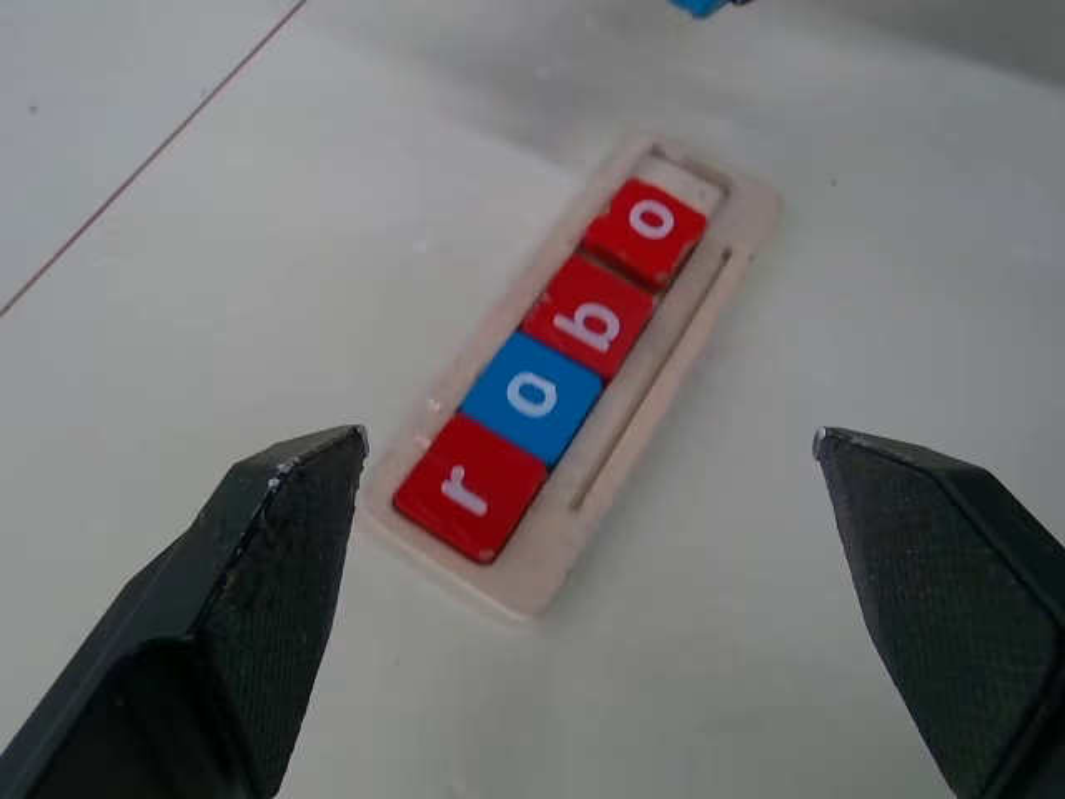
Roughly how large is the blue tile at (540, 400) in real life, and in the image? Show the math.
Physical span ≈ 3.1 cm
Opposite edges: (488, 368), (580, 425)
Apparent span = sqrt((580 - 488)^2 + (425 - 368)^2) = 108 px
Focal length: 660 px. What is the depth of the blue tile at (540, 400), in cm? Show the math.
Distance from the camera = focal length * physical span / apparent span = 660 * 3.1 / 108 = 18.9 cm
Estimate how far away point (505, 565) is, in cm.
17.4
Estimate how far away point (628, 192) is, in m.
0.220
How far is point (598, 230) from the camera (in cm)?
21.3
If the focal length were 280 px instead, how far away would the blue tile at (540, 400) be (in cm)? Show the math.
Distance from the camera = focal length * physical span / apparent span = 280 * 3.1 / 108 = 8.0 cm
